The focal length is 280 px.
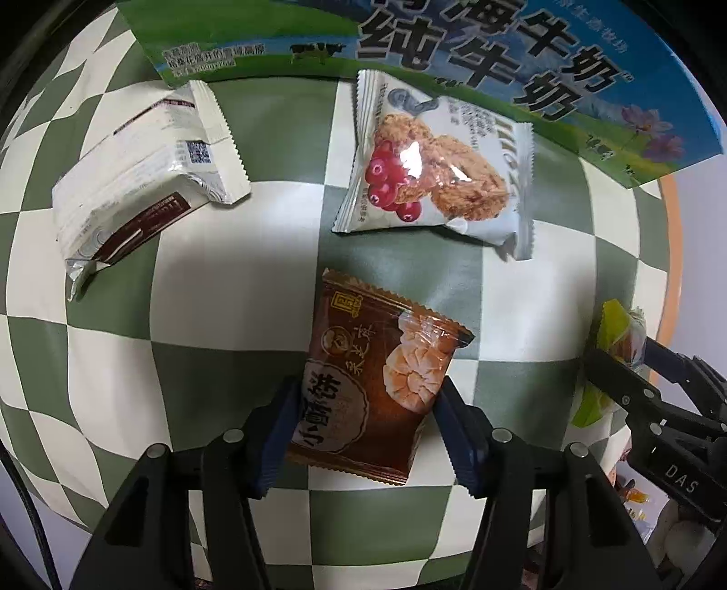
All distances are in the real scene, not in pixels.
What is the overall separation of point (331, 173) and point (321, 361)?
0.256 ft

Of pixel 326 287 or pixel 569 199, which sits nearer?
pixel 326 287

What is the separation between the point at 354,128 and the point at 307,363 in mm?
104

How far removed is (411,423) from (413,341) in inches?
1.28

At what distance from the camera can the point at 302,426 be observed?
99 mm

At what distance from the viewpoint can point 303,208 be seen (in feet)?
0.355

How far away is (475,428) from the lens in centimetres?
7.5

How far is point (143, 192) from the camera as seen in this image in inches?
3.24

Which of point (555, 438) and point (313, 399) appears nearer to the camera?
point (313, 399)

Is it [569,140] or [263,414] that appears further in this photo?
[569,140]

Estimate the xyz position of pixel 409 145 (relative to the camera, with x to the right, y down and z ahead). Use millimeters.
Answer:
(18, -62, 93)

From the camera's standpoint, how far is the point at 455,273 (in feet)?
0.389

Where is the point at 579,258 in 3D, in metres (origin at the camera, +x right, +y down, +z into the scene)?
(0.127, -0.028, 0.124)

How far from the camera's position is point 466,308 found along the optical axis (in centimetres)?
12.0

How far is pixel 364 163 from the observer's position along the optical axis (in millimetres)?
97

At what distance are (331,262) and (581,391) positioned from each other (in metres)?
0.169

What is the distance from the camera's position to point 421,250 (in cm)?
11.6

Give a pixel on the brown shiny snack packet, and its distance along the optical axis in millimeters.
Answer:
(377, 386), 95 millimeters
